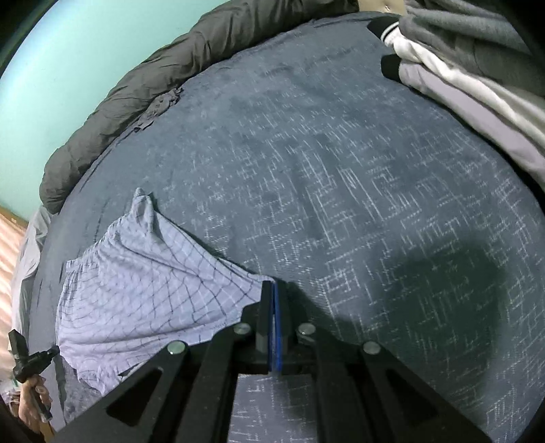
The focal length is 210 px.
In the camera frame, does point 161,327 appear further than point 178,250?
No

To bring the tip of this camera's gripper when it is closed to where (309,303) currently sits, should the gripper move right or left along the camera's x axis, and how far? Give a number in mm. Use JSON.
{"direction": "right", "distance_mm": 20}

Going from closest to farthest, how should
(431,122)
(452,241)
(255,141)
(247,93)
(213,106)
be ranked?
1. (452,241)
2. (431,122)
3. (255,141)
4. (247,93)
5. (213,106)

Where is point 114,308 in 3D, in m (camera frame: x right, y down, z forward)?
(-0.190, 0.087, 0.188)

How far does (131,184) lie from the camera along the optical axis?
31.1 centimetres

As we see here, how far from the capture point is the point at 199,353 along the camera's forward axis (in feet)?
0.223

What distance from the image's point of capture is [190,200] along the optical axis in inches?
8.21

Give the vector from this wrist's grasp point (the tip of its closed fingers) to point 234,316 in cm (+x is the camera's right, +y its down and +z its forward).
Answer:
(-2.7, 1.8, 0.3)

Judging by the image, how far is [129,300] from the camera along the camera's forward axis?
0.182 m

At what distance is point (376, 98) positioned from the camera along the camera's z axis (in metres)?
0.172

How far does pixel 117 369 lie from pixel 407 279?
27.1 centimetres

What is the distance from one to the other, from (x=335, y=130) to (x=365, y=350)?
6.96 inches

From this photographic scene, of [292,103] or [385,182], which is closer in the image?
[385,182]

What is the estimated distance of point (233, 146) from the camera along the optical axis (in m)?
0.222

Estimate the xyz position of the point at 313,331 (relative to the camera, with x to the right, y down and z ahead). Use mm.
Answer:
(16, 39, 78)

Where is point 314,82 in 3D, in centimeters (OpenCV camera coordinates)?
(5.6, -20.9, 23.0)

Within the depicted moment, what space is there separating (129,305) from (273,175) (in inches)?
7.82

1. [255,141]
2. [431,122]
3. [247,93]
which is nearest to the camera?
[431,122]

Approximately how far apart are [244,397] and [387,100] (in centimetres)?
28.8

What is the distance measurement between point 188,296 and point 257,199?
0.097 metres

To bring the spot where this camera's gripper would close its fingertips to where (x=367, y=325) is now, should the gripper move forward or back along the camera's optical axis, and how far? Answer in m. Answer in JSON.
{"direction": "back", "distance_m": 0.031}

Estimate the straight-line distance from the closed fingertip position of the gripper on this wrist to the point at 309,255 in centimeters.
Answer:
3.2

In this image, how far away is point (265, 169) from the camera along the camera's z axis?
18.3 centimetres

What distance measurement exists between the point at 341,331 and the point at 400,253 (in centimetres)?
5.5

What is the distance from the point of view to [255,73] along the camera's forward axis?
1.075 feet

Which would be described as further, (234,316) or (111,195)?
(111,195)

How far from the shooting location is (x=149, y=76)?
486 millimetres
